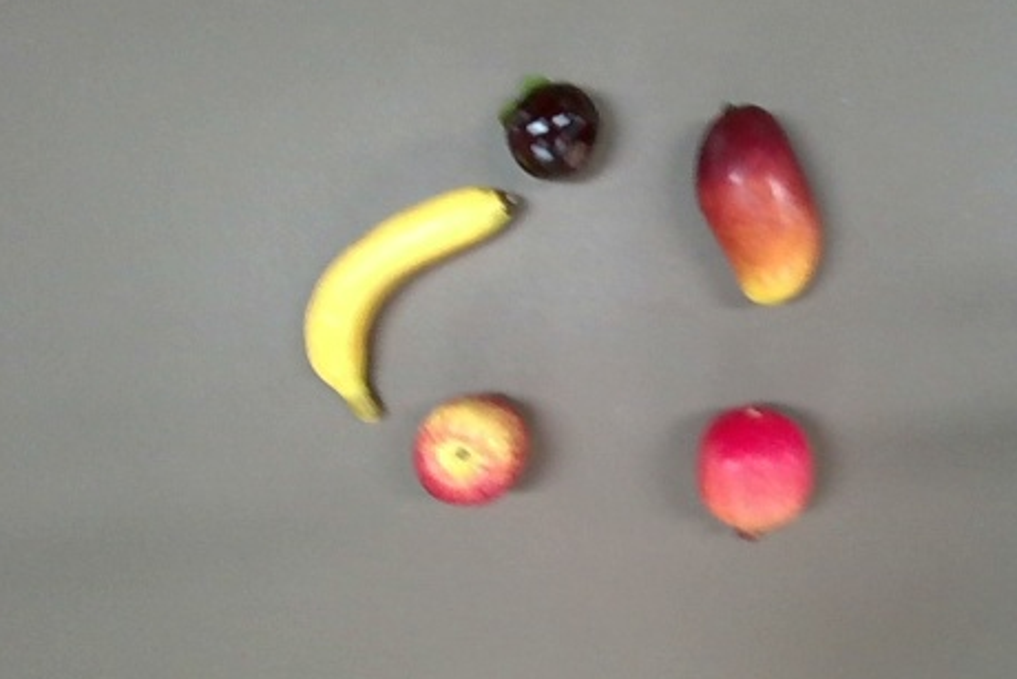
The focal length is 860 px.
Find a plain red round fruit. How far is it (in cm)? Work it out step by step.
Position in the image: (757, 467)
Opposite edges: (757, 408), (757, 536)
Apparent span = 536 - 408 = 128 px
Physical span ≈ 8.2 cm
Depth = focal length × physical span / apparent span = 860 × 8.2 / 128 = 55.1 cm
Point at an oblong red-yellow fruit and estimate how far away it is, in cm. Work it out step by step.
Position in the image: (759, 204)
Opposite edges: (717, 118), (803, 291)
Apparent span = √((803 - 717)² + (291 - 118)²) = 193 px
Physical span ≈ 11.7 cm
Depth = focal length × physical span / apparent span = 860 × 11.7 / 193 = 52.1 cm
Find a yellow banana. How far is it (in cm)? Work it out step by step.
Position in the image: (388, 277)
Opposite edges: (325, 384), (456, 189)
Apparent span = √((456 - 325)² + (384 - 189)²) = 235 px
Physical span ≈ 16.3 cm
Depth = focal length × physical span / apparent span = 860 × 16.3 / 235 = 59.7 cm
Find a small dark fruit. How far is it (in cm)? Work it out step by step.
Position in the image: (551, 129)
Opposite edges: (538, 84), (570, 178)
Apparent span = √((570 - 538)² + (178 - 84)²) = 99 px
Physical span ≈ 6.0 cm
Depth = focal length × physical span / apparent span = 860 × 6.0 / 99 = 52.1 cm
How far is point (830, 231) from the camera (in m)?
0.563
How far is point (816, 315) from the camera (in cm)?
57.4
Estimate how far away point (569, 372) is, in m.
0.603
